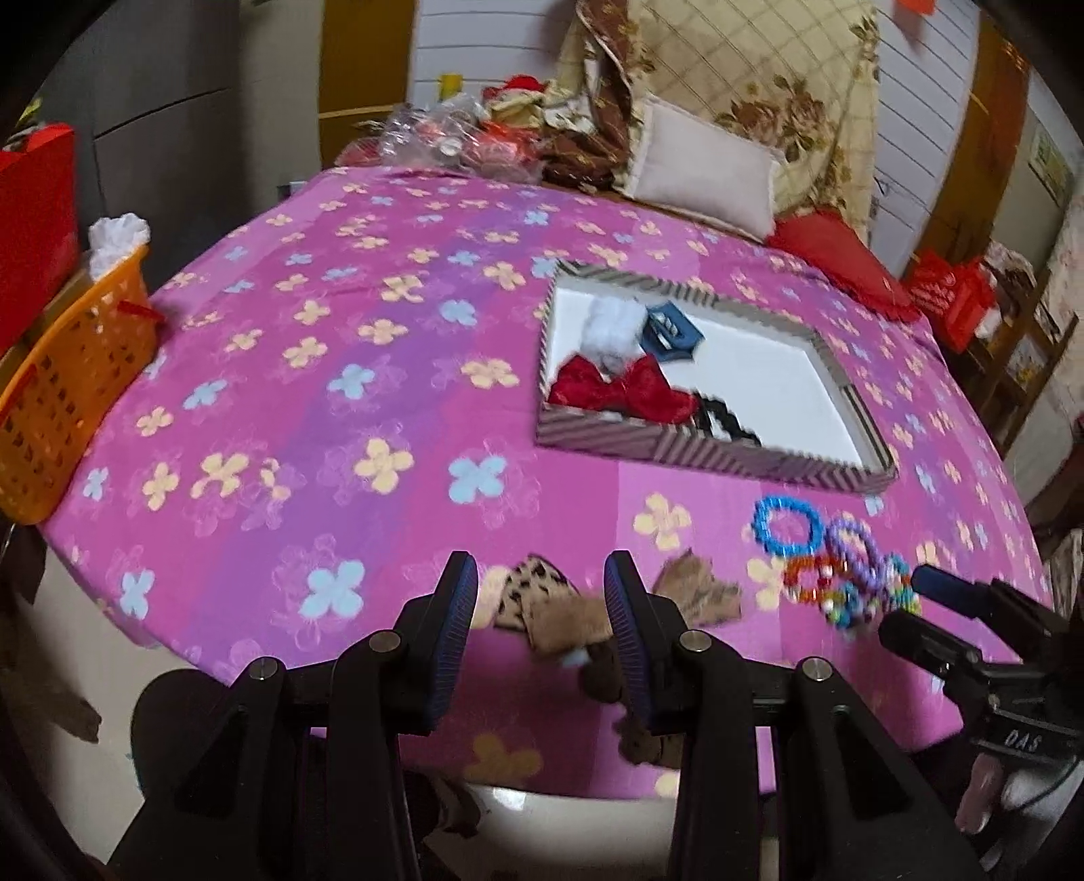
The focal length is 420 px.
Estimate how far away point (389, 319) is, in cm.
35.6
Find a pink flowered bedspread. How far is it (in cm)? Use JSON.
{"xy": [329, 423], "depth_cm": 27.0}
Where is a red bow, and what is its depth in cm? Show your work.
Position in the image: (641, 393)
Endpoints: (558, 372), (694, 396)
Apparent span = √((694 − 558)² + (396 − 372)²) = 138 px
Actual span ≈ 10.4 cm
Distance = focal length × actual span ÷ apparent span = 420 × 10.4 ÷ 138 = 31.7 cm
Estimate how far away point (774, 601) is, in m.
0.229
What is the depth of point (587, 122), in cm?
79.6
